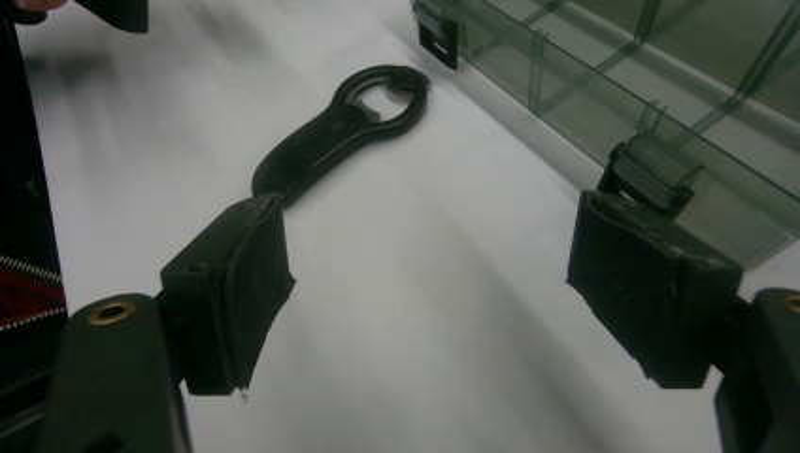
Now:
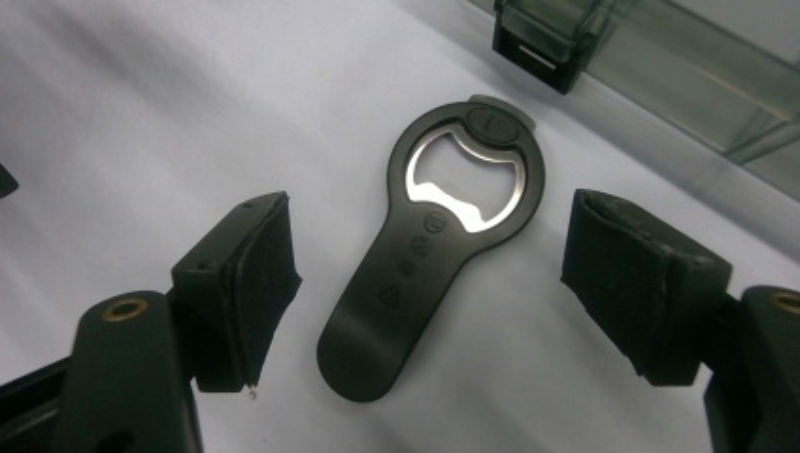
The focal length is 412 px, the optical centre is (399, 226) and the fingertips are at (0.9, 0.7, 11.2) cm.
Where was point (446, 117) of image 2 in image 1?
[382, 71]
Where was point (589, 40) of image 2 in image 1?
[451, 23]
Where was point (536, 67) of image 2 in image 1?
[440, 54]
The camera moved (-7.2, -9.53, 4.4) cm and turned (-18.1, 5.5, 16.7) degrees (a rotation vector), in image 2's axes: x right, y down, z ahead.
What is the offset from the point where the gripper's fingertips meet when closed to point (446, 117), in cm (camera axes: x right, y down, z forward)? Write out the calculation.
Same point in image 1: (382, 71)
Lens distortion: small
With the camera's turn undone = (382, 71) rotated by (18.1, -5.5, -16.7) degrees = (260, -85)
Shift in y = -85 - 117 = -202 px
Pixels from centre = -85 - 226 = -311 px
Depth = (focal length * move down - pixels from centre * move ahead) / shift = (412 * (-9.53) - (-311) * 4.4) / (-202) = (-3926.36 - (-1368.4)) / (-202) = -2557.96 / (-202) = 12.7 cm
Right of the camera = (x - centre x) * depth / focal length = (446 - 399) * 12.7 / 412 = 1.4 cm
Down from the camera = (y - centre y) * depth / focal length = (117 - 226) * 12.7 / 412 = -3.4 cm
Offset = (right, down, depth) - fingertips = (1.4, -3.4, 12.7) - (0.9, 0.7, 11.2) = (0.5, -4.1, 1.5) cm
Between the fingers? no
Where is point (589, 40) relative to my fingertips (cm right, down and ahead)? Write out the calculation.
Same point in image 1: (451, 23)
Lens distortion: small
With the camera's turn undone = (451, 23) rotated by (18.1, -5.5, -16.7) degrees = (322, -177)
Shift in x = 322 - 589 = -267 px
Pixels from centre = 322 - 399 = -77 px
Depth = (focal length * move right - pixels from centre * move ahead) / shift = (412 * (-7.2) - (-77) * 4.4) / (-267) = (-2966.4 - (-338.8)) / (-267) = -2627.6 / (-267) = 9.8 cm
Right of the camera = (x - centre x) * depth / focal length = (589 - 399) * 9.8 / 412 = 4.5 cm
Down from the camera = (y - centre y) * depth / focal length = (40 - 226) * 9.8 / 412 = -4.4 cm
Offset = (right, down, depth) - fingertips = (4.5, -4.4, 9.8) - (0.9, 0.7, 11.2) = (3.6, -5.1, -1.4) cm
Between the fingers? no
